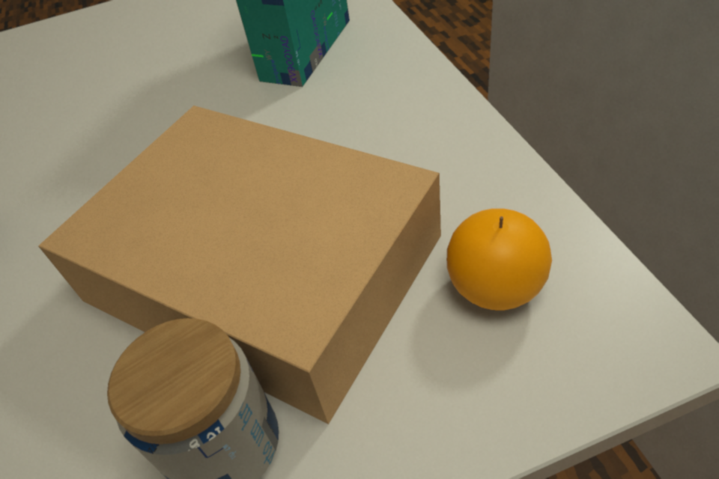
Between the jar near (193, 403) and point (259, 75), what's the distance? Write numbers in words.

nineteen inches

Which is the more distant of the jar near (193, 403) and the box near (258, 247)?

the box

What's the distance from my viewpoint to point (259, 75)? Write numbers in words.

twenty-eight inches

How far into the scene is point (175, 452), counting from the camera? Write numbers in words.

thirteen inches

